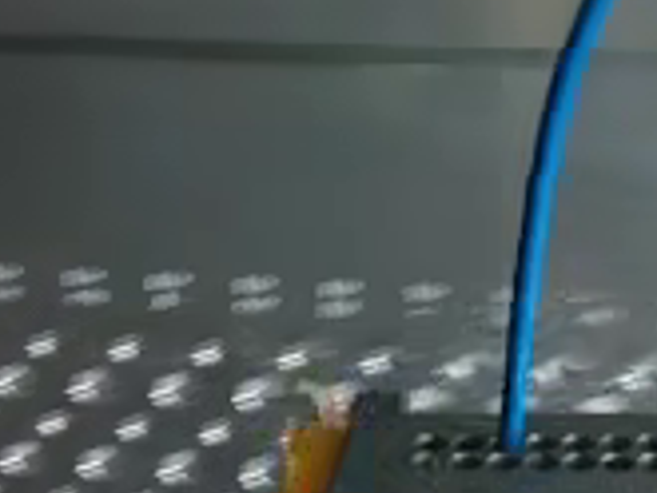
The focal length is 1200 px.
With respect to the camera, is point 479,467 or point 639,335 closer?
point 479,467

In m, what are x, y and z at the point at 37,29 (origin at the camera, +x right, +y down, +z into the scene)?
(-0.062, -0.047, 0.277)

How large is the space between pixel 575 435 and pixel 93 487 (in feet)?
0.681

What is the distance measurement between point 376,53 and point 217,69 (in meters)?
0.035

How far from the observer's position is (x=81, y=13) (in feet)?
0.898

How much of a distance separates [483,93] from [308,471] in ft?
0.493

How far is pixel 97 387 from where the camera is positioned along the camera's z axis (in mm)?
295

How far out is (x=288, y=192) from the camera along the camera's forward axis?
27.1 cm

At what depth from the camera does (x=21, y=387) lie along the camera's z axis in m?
0.300

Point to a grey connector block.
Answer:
(543, 467)

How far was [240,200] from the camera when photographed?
10.80 inches

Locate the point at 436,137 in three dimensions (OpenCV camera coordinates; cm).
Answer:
(2.3, -2.4, 25.9)

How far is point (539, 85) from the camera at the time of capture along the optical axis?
251 mm

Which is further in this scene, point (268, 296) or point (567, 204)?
point (268, 296)

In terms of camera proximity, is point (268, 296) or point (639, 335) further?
point (268, 296)

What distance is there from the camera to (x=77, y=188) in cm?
28.4

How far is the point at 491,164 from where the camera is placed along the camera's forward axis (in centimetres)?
25.7

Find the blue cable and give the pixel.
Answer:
(551, 168)

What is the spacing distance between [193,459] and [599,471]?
0.641 ft
